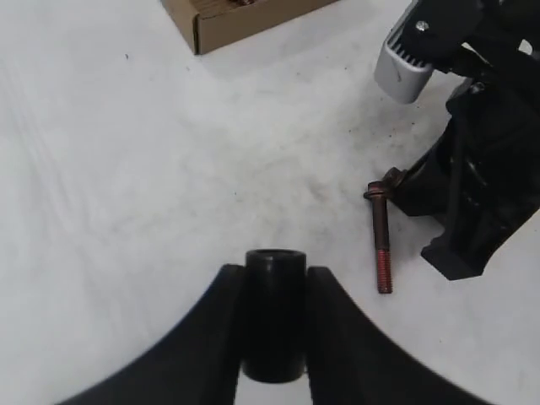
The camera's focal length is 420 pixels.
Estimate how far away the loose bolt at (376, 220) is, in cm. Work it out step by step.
Real span: about 7.5 cm
Edge pixels: (375, 181), (380, 294)
Span in the image = sqrt((380 - 375)^2 + (294 - 181)^2) = 113 px
Distance from the camera = focal length * real span / span in the image = 420 * 7.5 / 113 = 27.9 cm
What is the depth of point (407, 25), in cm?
18.3
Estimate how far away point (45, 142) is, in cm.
27.3
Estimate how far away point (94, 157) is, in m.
0.275
